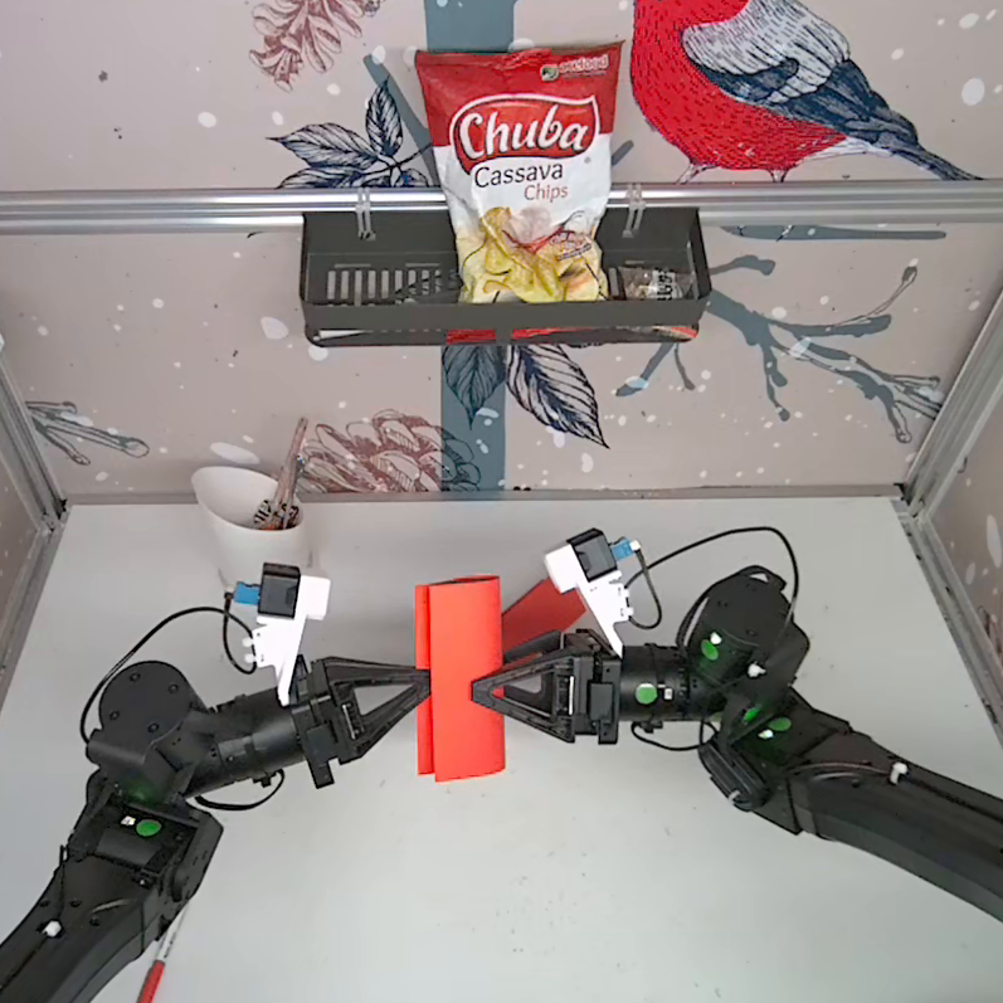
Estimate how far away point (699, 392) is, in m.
1.19
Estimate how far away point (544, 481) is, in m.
1.27
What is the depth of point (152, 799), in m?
0.60
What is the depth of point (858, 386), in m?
1.19
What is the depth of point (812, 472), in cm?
126.6
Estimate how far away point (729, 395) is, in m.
1.20
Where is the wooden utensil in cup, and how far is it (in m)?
(273, 514), 1.111 m
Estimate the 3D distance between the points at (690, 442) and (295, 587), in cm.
78.6
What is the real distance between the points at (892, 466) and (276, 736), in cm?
99.9
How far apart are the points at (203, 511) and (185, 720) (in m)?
0.47
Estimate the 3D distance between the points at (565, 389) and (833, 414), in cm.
36.4
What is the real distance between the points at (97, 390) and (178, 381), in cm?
11.0
